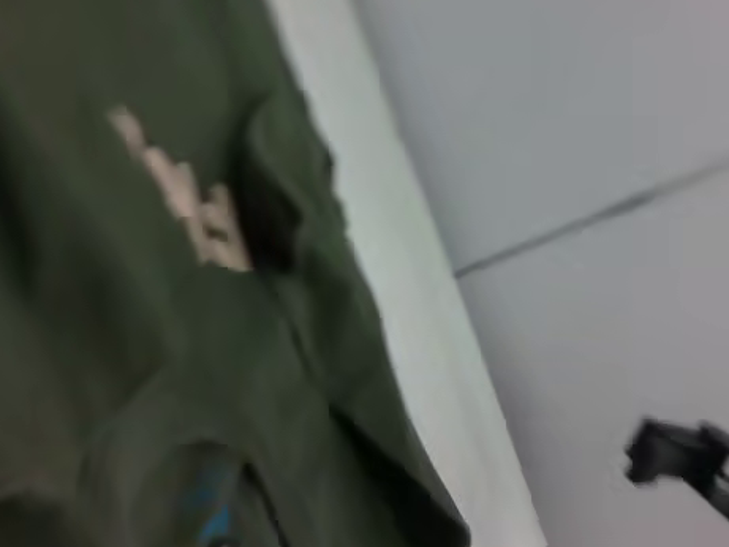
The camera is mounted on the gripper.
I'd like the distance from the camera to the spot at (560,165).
95.1 centimeters

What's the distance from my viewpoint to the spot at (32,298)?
24.7 centimeters

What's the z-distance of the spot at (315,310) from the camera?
47.9 centimeters

